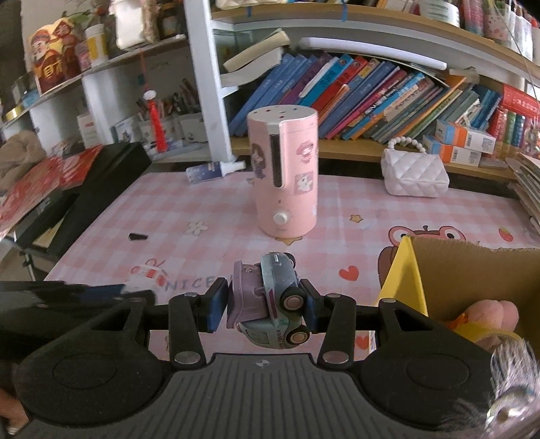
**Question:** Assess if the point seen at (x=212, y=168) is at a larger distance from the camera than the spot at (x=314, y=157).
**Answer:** yes

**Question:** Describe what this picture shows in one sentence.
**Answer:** A black gripper is in front of a table with a pink patterned cloth, which holds a tall pink cylinder and a white quilted purse, with a yellow-edged box at the right and shelves of books behind.

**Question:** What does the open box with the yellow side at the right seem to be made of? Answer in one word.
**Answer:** Cardboard

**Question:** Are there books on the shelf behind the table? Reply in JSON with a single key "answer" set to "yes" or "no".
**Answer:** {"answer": "yes"}

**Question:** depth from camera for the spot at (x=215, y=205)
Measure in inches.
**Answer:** I'd estimate 16.5 inches.

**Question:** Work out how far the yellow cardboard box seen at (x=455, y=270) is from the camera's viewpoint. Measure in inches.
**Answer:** 6.3 inches from the camera.

